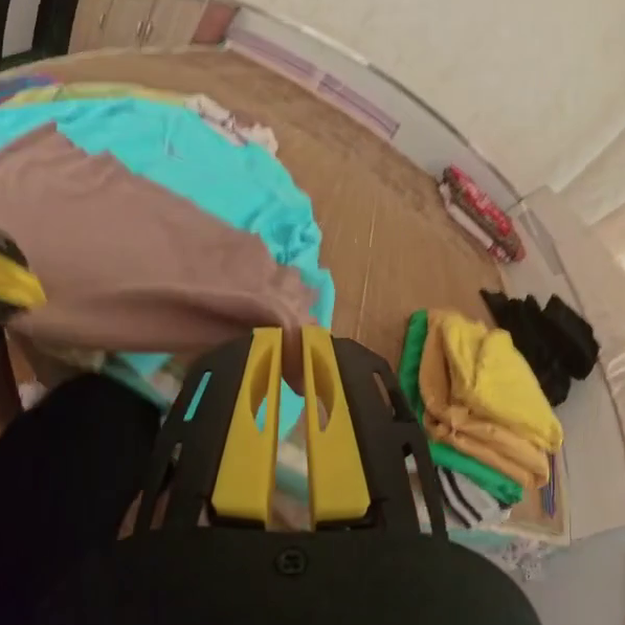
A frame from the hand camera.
Which object, the surface at column 488, row 177 or the wooden floor seen at column 383, row 207, has more distance to the camera? Tell me briefly. If something is missing from the image, reply NOT_FOUND.
Answer: It would be the surface at column 488, row 177.
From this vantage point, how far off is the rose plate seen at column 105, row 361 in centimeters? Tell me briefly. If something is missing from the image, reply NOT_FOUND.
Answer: NOT_FOUND
which is nearer, the surface at column 452, row 226 or the surface at column 157, row 180
Tell me briefly.
Answer: The surface at column 157, row 180, it seems.
Let me check the distance from the surface at column 292, row 208 to the surface at column 351, row 311. [centimeters] Tell me briefly.
Answer: approx 22.4 cm
